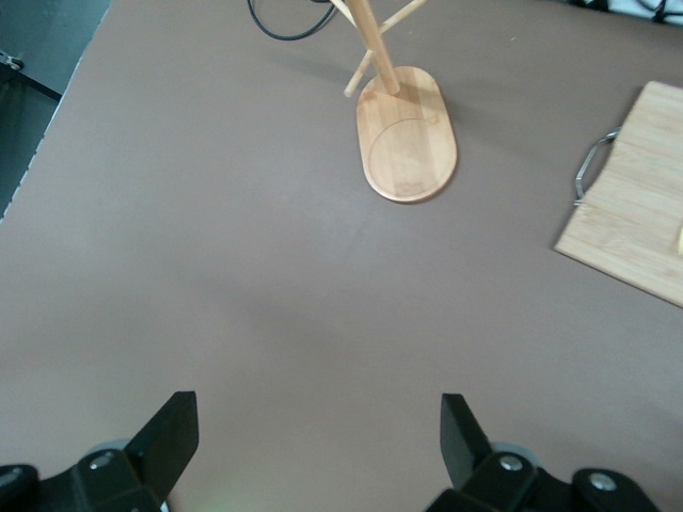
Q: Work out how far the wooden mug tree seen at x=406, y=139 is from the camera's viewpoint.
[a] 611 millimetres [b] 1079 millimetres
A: [a] 611 millimetres
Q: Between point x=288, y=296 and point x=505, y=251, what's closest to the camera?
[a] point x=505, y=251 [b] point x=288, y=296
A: [a] point x=505, y=251
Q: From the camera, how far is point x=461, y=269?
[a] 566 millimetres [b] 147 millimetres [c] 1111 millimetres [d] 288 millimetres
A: [a] 566 millimetres
